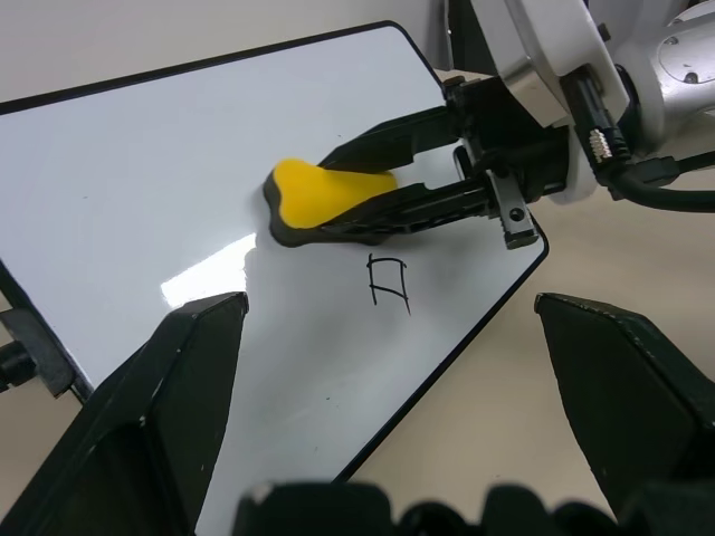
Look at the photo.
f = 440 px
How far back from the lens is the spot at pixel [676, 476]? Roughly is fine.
Roughly 6 centimetres from the viewpoint.
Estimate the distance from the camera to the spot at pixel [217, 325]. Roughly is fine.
The camera is 8 centimetres from the spot at pixel [217, 325].
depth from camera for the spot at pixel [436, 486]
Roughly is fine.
I'd say 20 centimetres.
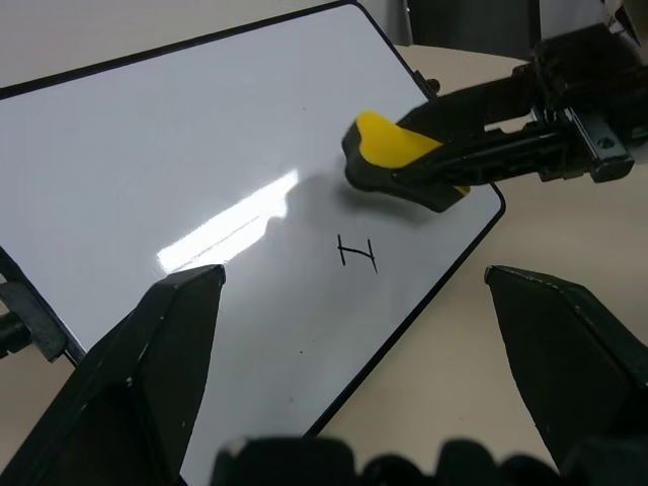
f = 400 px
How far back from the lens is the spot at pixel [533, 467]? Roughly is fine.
Roughly 5 centimetres from the viewpoint.
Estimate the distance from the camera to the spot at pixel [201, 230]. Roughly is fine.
The camera is 19 centimetres from the spot at pixel [201, 230].
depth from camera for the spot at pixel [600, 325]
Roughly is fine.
I'd say 7 centimetres.
